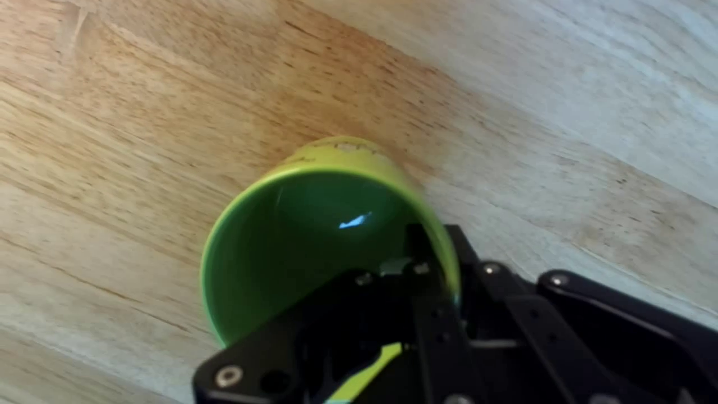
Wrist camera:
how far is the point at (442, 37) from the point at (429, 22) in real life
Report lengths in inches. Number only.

0.4

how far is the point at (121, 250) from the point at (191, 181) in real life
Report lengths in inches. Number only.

2.5

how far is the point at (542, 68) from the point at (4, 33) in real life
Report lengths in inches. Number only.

11.2

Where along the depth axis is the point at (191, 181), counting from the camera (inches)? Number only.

9.2

